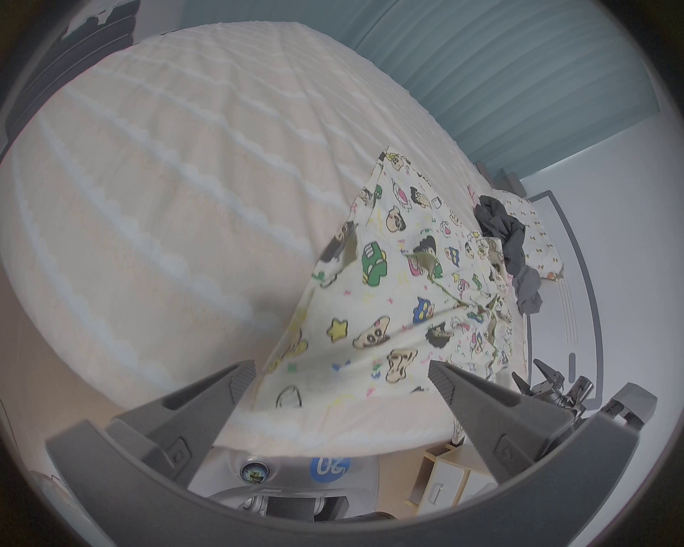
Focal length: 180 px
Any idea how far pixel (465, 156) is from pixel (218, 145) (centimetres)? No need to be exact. My estimate is 132 cm.
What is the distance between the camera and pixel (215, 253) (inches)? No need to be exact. The depth is 5 in.
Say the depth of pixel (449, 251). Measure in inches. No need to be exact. 13 in from the camera.
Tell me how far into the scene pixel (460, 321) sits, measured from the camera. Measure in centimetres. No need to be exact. Depth: 30 cm.
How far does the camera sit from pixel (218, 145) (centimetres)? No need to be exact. Estimated at 15 cm.
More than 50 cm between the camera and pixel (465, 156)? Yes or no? yes
